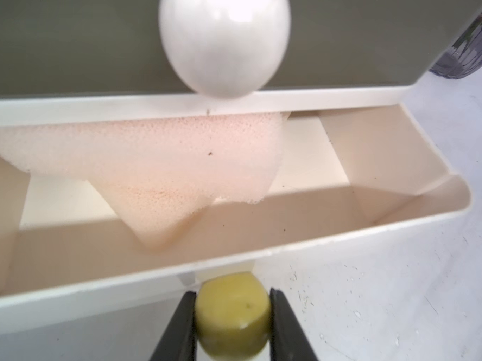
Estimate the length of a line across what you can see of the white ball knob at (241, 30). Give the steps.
True size ~ 2.7 cm
Opposite edges: (159, 30), (289, 30)
Size in the image = 289 - 159 = 130 px
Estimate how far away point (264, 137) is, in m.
0.100
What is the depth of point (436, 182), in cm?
11.5
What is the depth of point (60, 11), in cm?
5.6
